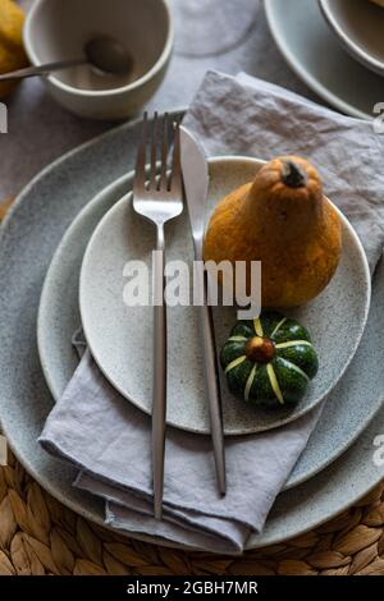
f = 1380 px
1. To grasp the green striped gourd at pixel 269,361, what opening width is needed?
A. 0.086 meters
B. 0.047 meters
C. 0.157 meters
B.
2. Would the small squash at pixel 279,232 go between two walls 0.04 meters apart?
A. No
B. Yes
A.
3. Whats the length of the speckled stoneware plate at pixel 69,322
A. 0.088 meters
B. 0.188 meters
B.
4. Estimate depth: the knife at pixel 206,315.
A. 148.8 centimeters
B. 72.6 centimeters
B.
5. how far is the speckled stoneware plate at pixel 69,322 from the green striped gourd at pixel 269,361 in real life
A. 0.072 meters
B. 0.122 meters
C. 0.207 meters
B.
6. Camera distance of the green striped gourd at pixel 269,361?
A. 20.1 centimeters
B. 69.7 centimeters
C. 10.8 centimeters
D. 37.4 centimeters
B.
